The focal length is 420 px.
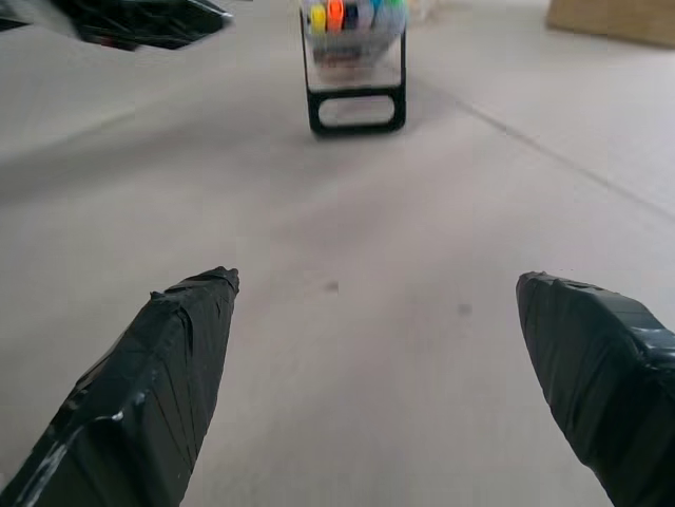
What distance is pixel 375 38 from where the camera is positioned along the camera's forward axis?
12.09 inches

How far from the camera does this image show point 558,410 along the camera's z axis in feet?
0.265

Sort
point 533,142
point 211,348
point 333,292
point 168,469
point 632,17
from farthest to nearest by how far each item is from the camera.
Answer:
point 632,17 > point 533,142 > point 333,292 > point 211,348 > point 168,469

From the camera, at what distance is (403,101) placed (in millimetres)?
330

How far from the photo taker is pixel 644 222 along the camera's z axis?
26.1 centimetres

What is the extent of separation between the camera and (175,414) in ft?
0.215

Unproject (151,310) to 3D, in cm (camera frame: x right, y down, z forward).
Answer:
(-3.1, 1.0, 7.2)

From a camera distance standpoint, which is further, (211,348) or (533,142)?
(533,142)

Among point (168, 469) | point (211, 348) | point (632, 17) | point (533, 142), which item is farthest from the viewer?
point (632, 17)

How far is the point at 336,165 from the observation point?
31.9 cm

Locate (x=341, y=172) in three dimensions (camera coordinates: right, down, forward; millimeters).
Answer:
(7, -60, 312)

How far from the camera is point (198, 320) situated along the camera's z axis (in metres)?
0.077

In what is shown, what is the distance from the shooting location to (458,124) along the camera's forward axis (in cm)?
34.6

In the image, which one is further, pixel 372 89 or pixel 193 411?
pixel 372 89

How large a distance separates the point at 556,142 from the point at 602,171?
0.043 metres

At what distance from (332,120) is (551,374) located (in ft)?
0.995

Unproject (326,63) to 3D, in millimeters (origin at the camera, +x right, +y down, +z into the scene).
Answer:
(-5, -160, 349)

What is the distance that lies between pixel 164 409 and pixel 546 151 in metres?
0.334

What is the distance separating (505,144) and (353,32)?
144 mm

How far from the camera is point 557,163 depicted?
306mm

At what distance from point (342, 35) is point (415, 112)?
96 millimetres

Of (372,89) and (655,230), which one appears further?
(372,89)
